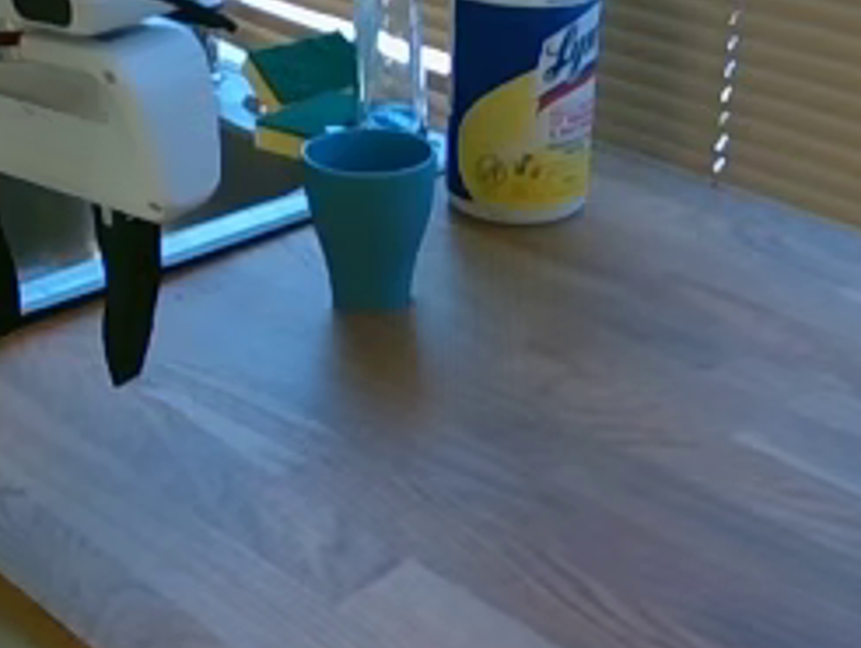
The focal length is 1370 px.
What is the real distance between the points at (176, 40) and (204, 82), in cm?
2.0
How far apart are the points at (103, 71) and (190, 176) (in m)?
0.054
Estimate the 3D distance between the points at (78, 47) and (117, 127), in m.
0.035
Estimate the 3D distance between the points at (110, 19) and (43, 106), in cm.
7.2
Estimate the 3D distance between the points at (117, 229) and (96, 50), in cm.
8.7
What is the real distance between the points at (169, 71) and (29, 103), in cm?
7.6
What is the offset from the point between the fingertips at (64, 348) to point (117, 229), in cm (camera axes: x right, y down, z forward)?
4.3, -4.7, -8.0
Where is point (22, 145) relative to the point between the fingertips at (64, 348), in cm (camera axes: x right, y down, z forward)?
0.2, -8.4, -7.9
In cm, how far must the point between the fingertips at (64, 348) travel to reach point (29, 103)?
13.6
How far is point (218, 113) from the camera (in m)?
0.569
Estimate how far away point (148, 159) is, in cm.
54.9
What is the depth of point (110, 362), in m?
0.640
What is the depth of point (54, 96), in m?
0.575
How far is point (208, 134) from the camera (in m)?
0.566
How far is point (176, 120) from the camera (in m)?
0.550
